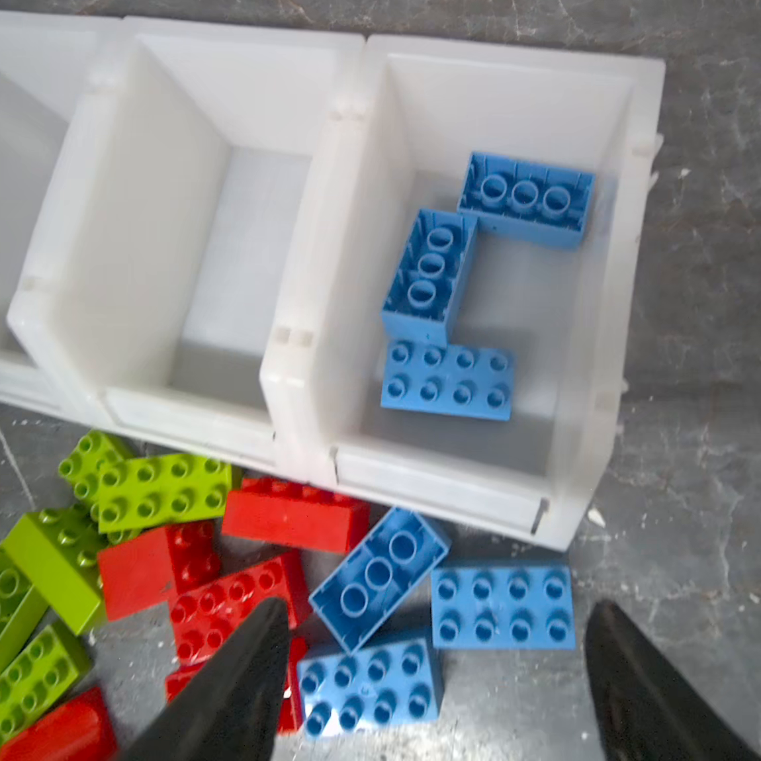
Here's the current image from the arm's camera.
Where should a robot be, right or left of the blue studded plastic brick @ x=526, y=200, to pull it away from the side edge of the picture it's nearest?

left

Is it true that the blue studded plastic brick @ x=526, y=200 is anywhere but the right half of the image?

no

